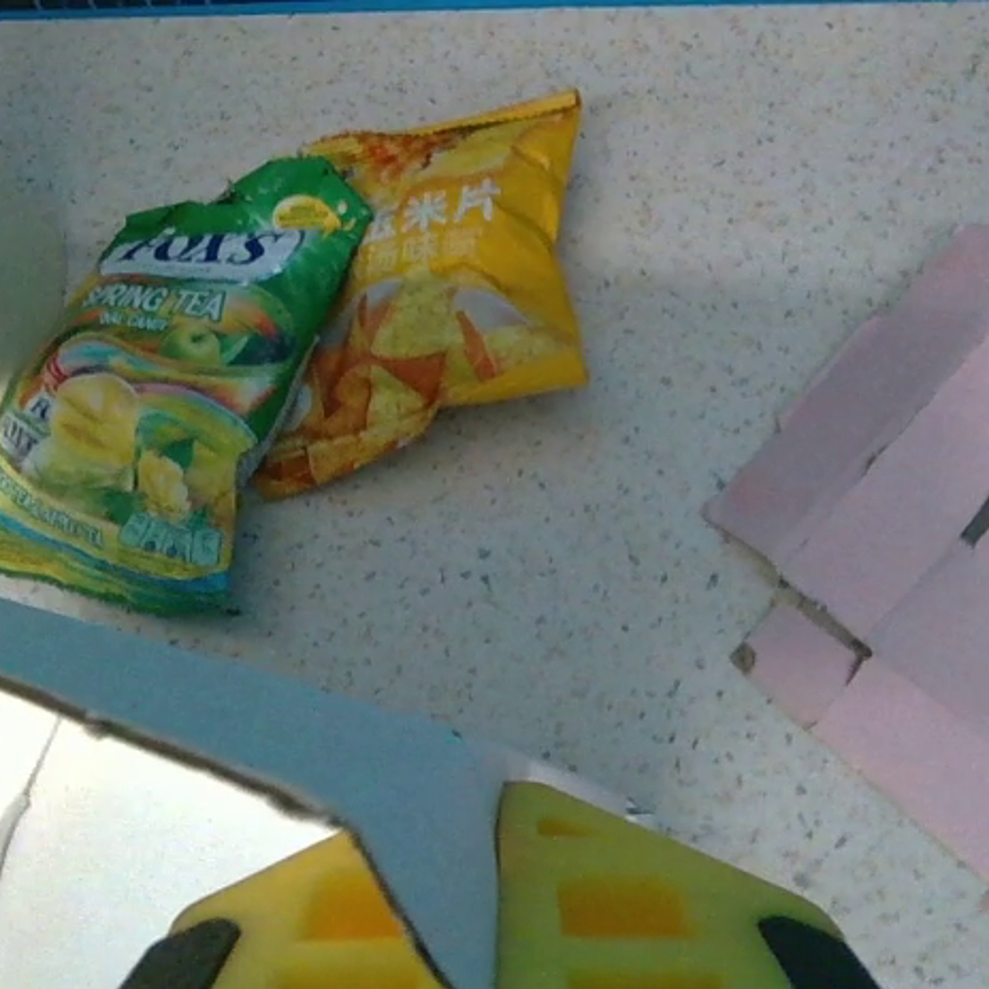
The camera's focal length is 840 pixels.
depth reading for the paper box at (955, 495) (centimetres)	23.2
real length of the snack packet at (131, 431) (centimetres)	15.1
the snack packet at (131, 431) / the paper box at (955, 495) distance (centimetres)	25.2
